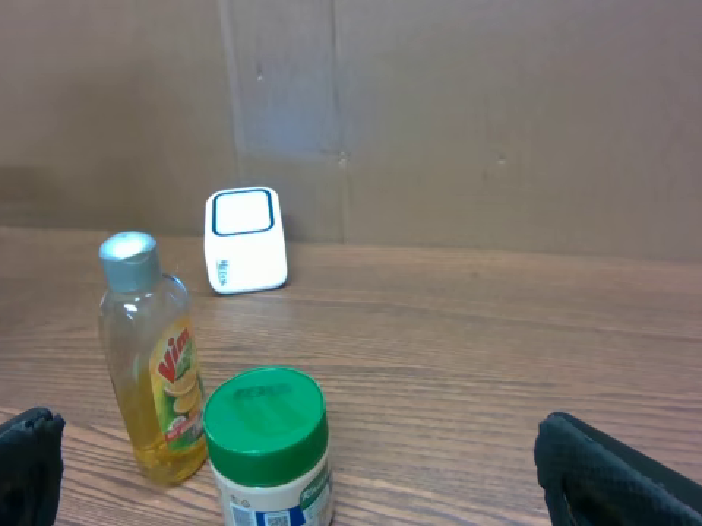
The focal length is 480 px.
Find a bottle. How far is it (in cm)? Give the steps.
Position in the image: (146, 333)
Endpoints: (109, 364), (195, 349)
Apparent size = sqrt((195 - 109)**2 + (364 - 349)**2) = 87 px
Physical size ~ 5.0 cm
Depth = focal length * physical size / apparent size = 480 * 5.0 / 87 = 27.6 cm
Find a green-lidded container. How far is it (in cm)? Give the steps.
Position in the image: (266, 408)
Endpoints: (209, 451), (326, 443)
Apparent size = sqrt((326 - 209)**2 + (451 - 443)**2) = 117 px
Physical size ~ 5.9 cm
Depth = focal length * physical size / apparent size = 480 * 5.9 / 117 = 24.2 cm
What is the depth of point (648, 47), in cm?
46.2
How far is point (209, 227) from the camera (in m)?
0.547
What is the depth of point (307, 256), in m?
0.625
